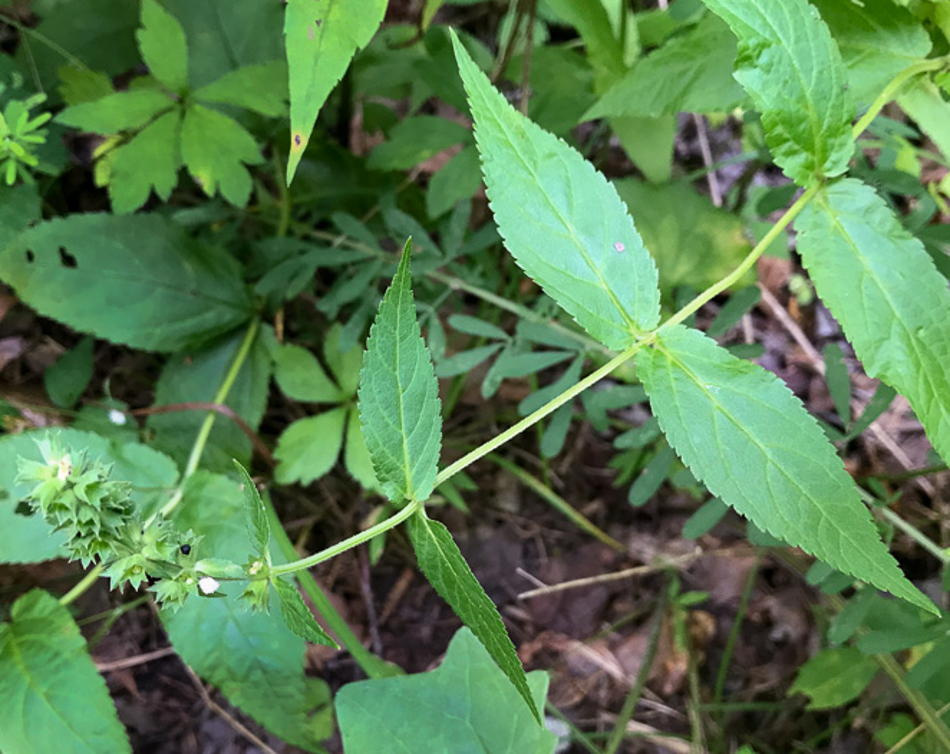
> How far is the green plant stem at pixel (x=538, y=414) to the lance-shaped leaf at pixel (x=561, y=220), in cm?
around 4.1 cm
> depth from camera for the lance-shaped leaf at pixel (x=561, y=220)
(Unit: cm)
around 20.3 cm
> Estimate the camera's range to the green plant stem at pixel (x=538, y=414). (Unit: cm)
around 19.9 cm
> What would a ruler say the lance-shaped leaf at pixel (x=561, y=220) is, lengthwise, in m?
around 0.072 m
